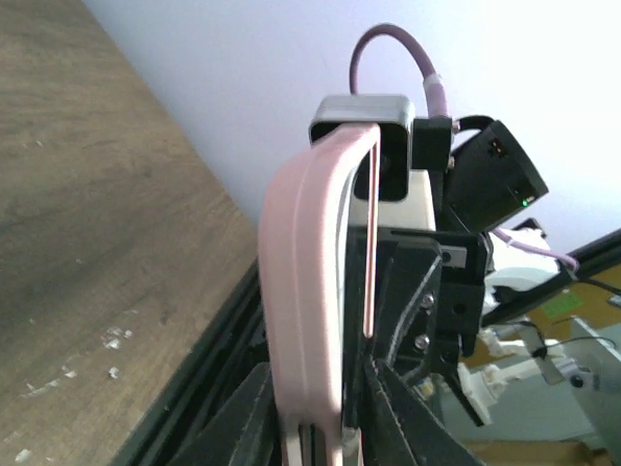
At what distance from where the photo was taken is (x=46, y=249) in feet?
1.21

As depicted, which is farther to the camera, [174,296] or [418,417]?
[174,296]

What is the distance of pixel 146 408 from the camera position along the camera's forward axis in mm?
367

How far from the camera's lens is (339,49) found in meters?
0.66

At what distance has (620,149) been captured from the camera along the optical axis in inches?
25.01

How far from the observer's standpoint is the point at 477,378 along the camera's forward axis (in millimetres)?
1331

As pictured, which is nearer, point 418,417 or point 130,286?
point 418,417

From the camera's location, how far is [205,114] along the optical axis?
28.53 inches

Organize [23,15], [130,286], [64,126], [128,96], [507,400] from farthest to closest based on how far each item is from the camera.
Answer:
[507,400] > [128,96] > [23,15] > [64,126] > [130,286]

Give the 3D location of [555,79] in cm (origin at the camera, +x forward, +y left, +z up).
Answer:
(61.8, -37.9, 23.6)

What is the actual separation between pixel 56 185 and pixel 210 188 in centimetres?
27.6

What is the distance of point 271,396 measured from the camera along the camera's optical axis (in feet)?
0.26

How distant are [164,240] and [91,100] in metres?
0.21

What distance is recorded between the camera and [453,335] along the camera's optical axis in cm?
20.5

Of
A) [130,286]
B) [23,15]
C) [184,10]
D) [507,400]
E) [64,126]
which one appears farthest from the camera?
[507,400]

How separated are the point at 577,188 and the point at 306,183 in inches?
29.81

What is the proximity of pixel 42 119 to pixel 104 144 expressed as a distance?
0.07 meters

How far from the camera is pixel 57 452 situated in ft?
0.95

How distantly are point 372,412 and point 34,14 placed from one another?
0.66 meters

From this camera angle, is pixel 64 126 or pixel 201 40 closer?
pixel 64 126

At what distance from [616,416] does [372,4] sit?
2.571ft

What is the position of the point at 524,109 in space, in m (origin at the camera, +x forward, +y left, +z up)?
(0.641, -0.341, 0.197)

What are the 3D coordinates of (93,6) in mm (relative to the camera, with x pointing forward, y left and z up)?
(698, 369, 384)
